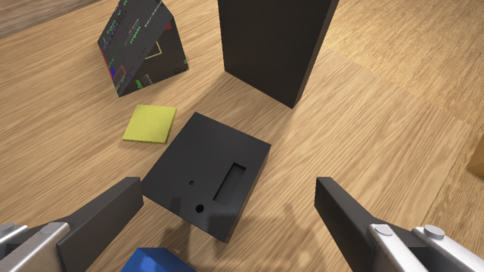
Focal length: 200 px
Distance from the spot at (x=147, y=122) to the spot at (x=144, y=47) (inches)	4.3
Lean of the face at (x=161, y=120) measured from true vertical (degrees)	90
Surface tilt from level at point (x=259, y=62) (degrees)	90
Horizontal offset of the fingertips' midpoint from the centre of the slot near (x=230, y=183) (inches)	1.1
